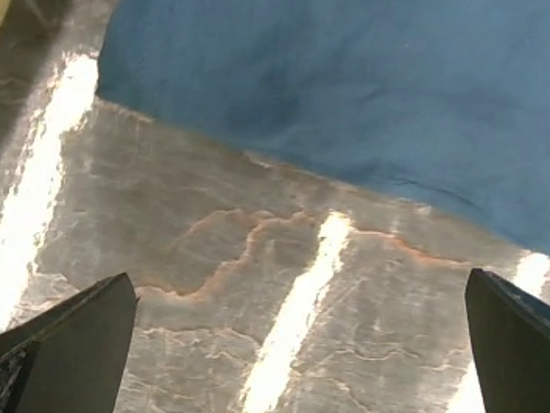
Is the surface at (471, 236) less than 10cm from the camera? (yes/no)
No
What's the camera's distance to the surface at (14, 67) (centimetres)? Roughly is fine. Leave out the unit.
19
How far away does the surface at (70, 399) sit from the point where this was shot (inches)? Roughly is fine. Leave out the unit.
4
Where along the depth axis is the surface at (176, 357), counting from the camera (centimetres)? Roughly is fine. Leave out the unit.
21
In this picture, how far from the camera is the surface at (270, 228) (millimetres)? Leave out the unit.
211
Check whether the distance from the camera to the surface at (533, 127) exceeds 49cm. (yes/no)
No
